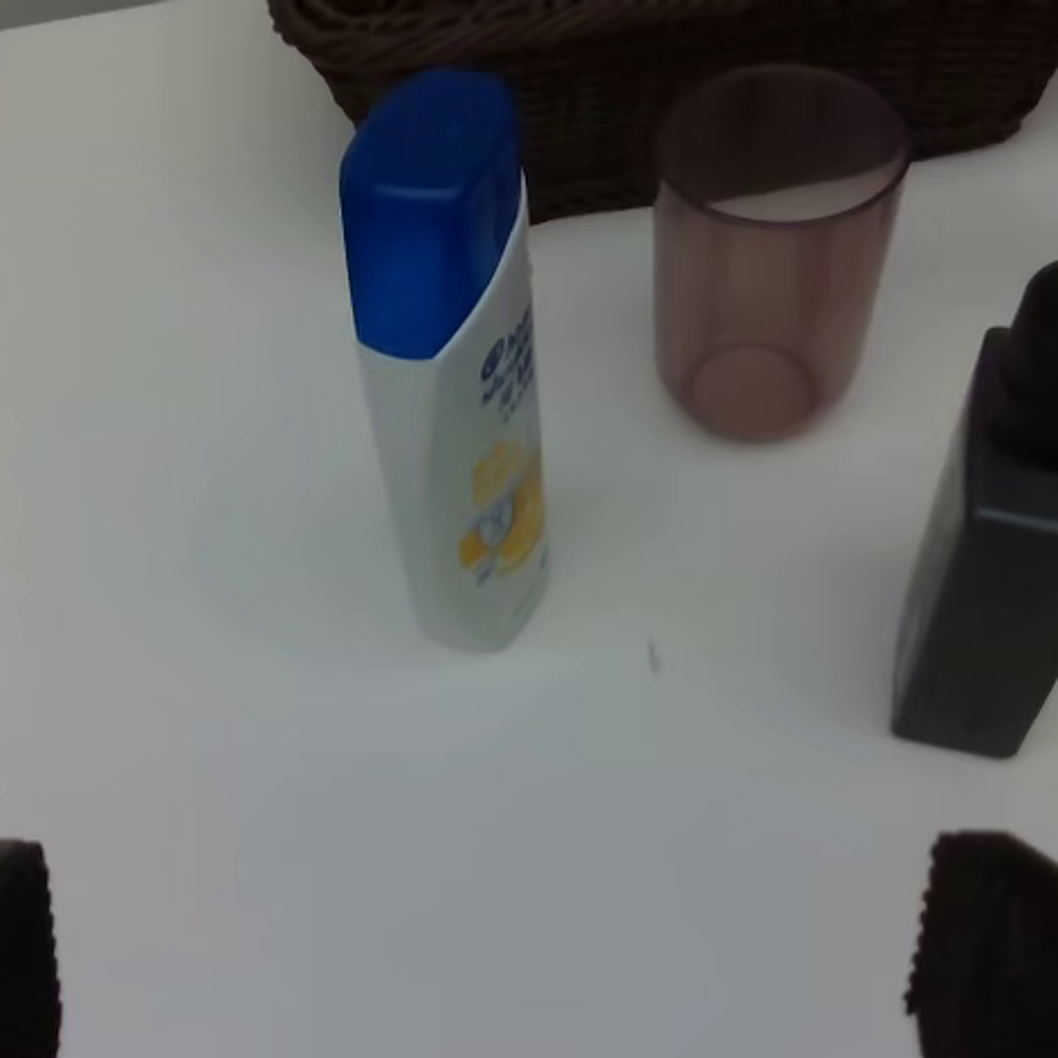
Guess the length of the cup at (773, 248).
115 millimeters

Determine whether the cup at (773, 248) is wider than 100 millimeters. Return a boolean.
false

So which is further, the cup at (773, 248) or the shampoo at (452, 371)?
the cup

